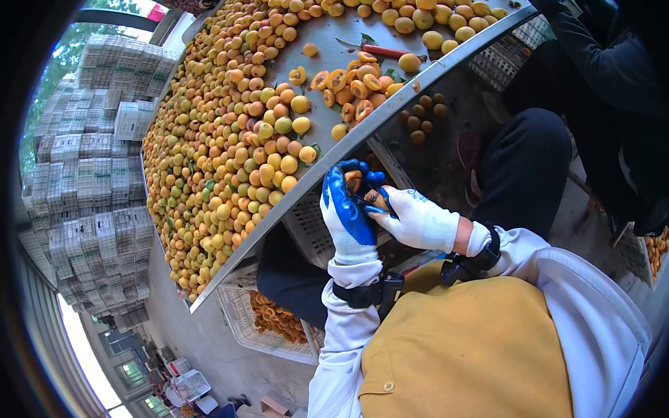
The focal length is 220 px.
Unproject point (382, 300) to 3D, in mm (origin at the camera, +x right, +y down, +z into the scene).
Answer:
(74, 144, 324)

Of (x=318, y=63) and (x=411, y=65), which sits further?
(x=318, y=63)

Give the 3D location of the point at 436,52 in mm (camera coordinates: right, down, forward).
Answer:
(189, -303, 311)

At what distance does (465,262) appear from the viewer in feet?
0.88

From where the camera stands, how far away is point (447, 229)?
0.858 ft

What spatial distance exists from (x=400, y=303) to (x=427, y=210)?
149mm

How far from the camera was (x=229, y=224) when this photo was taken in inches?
22.08

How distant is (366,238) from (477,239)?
157mm

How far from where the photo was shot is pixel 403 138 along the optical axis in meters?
0.73

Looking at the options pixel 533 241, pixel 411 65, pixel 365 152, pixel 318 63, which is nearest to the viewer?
pixel 533 241

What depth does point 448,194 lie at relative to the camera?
0.70 meters

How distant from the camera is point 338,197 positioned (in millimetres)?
302

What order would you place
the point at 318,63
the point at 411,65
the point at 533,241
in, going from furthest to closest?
the point at 318,63, the point at 411,65, the point at 533,241

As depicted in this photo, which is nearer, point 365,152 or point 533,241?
point 533,241

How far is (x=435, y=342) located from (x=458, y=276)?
0.11 m

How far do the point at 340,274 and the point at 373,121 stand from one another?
9.84 inches

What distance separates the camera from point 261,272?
553 mm

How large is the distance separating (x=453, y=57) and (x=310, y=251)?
62.0 centimetres

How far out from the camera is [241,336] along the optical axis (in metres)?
0.94

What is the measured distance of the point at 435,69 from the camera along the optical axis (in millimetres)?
284

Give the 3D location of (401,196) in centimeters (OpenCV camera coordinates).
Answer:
(9.0, -1.7, 28.9)

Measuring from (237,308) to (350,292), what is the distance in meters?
0.95

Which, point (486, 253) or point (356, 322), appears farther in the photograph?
point (356, 322)
